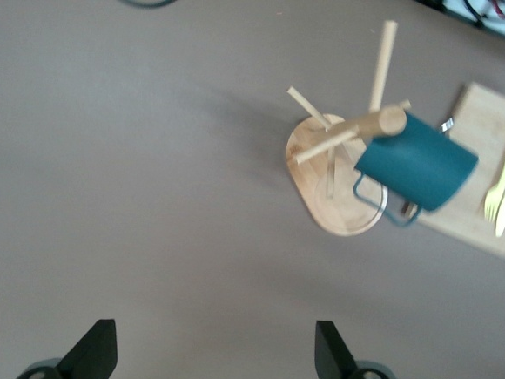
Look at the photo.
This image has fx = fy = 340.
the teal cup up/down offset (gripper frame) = Up 9.6 cm.
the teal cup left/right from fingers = Right 18.7 cm.
